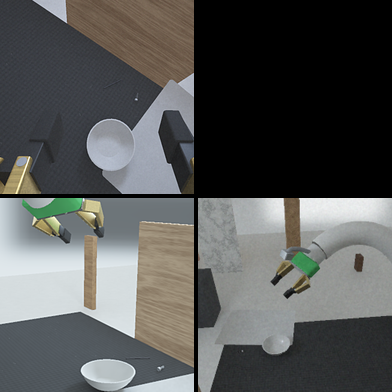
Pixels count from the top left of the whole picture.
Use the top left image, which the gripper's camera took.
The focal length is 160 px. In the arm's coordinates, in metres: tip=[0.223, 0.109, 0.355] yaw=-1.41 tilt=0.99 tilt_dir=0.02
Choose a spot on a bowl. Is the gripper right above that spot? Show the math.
Bowl: at (110, 145)
Spot straight below the gripper: (85, 143)
Error right in the picture ≈ 0.066 m
Error up in the picture ≈ -0.005 m
Picture right, in the arm's axes = (cos(yaw), sin(yaw)) = (cos(-1.41), sin(-1.41)) = (0.160, -0.987)
Picture up, in the arm's axes = (-sin(yaw), cos(yaw)) = (0.987, 0.160)
Move = error right * picture right + error up * picture up = 0.066 * (0.160, -0.987) + (-0.005) * (0.987, 0.160) = (0.006, -0.066) m
New position = tip + move = (0.223, 0.109) + (0.006, -0.066) = (0.229, 0.043) m
Distance to move = sqrt(0.006^2 + (-0.066)^2) = 0.066 m
Lined up (within 0.02 m)? 0.066 >= 0.02, so no
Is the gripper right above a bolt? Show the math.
Bolt: at (136, 96)
Spot straight below the gripper: (85, 143)
Error right in the picture ≈ 0.143 m
Error up in the picture ≈ 0.132 m
Picture right, in the arm's axes = (cos(yaw), sin(yaw)) = (cos(-1.41), sin(-1.41)) = (0.160, -0.987)
Picture up, in the arm's axes = (-sin(yaw), cos(yaw)) = (0.987, 0.160)
Move = error right * picture right + error up * picture up = 0.143 * (0.160, -0.987) + 0.132 * (0.987, 0.160) = (0.153, -0.120) m
New position = tip + move = (0.223, 0.109) + (0.153, -0.120) = (0.376, -0.011) m
Distance to move = sqrt(0.153^2 + (-0.120)^2) = 0.194 m
Lined up (within 0.02 m)? 0.194 >= 0.02, so no
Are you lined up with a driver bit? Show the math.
Driver bit: at (112, 83)
Spot straight below the gripper: (85, 143)
Error right in the picture ≈ 0.070 m
Error up in the picture ≈ 0.167 m
Picture right, in the arm's axes = (cos(yaw), sin(yaw)) = (cos(-1.41), sin(-1.41)) = (0.160, -0.987)
Picture up, in the arm's axes = (-sin(yaw), cos(yaw)) = (0.987, 0.160)
Move = error right * picture right + error up * picture up = 0.070 * (0.160, -0.987) + 0.167 * (0.987, 0.160) = (0.176, -0.042) m
New position = tip + move = (0.223, 0.109) + (0.176, -0.042) = (0.399, 0.067) m
Distance to move = sqrt(0.176^2 + (-0.042)^2) = 0.181 m
Lined up (within 0.02 m)? 0.181 >= 0.02, so no
